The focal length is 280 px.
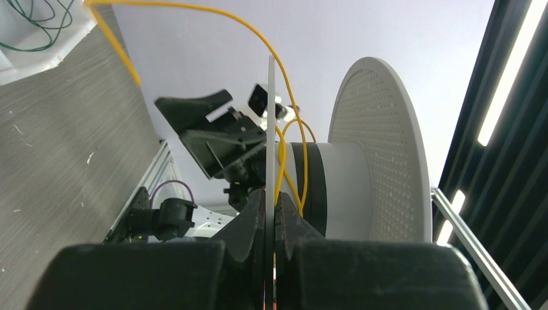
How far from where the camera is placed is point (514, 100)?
6.351 ft

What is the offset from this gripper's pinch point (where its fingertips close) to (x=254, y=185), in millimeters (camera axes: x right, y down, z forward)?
(-33, 34, 363)

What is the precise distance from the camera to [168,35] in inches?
27.77

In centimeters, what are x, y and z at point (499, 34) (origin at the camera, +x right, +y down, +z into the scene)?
(168.1, -90.9, 205.4)

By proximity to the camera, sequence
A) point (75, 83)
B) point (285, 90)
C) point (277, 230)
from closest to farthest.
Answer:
point (277, 230)
point (75, 83)
point (285, 90)

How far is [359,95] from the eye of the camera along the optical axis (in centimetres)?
18.8

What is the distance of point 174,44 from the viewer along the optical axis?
719 millimetres

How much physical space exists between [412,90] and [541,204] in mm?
1844

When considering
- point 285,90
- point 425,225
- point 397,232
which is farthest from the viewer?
point 285,90

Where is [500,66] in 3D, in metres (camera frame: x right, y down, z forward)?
(1.712, -0.679, 2.085)

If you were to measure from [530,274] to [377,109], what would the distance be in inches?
108.00

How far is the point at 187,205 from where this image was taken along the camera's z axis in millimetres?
646

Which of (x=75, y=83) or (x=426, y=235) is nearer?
(x=426, y=235)

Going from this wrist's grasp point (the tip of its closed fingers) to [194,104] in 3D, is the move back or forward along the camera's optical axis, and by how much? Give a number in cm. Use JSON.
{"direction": "forward", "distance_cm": 24.1}

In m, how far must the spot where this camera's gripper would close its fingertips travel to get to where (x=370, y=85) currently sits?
0.09

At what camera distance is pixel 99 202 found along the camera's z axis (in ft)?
1.82

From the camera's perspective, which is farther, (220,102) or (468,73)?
(468,73)

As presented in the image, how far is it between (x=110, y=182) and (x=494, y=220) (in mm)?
2790

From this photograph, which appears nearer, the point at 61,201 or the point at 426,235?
the point at 426,235

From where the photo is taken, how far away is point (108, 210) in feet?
1.92

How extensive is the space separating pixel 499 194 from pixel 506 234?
12.30 inches

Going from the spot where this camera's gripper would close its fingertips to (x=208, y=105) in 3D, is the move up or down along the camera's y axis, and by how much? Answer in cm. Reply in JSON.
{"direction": "up", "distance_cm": 9.2}

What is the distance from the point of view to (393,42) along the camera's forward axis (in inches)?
28.80

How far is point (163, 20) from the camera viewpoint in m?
0.69

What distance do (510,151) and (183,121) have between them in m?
2.49

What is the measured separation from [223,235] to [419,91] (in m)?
0.87

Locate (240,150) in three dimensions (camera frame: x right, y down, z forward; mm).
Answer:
(-45, -8, 384)
